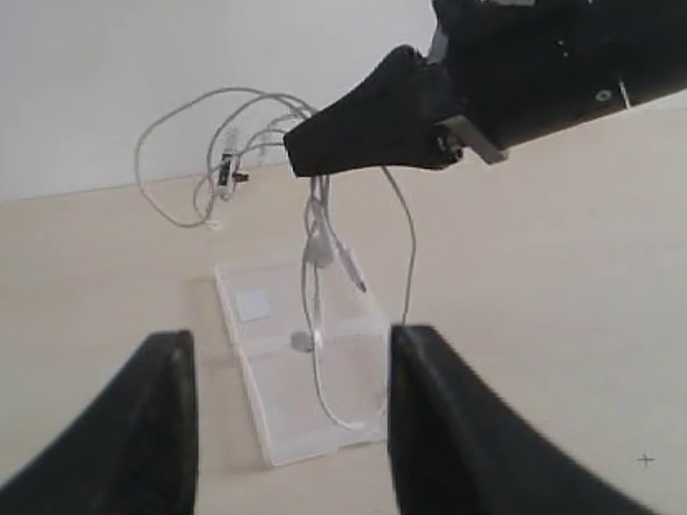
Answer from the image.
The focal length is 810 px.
Q1. What margin of depth does point (103, 259) have over the case @ (272, 393)?
A1. About 10.7 centimetres further away.

Q2. How far away does point (219, 442) sit from the point where this was shot?
A2. 53.7 centimetres or so.

Q3. How long would a straight line from the case @ (272, 393) to point (81, 265) be?
A3. Somewhere around 21.4 centimetres.

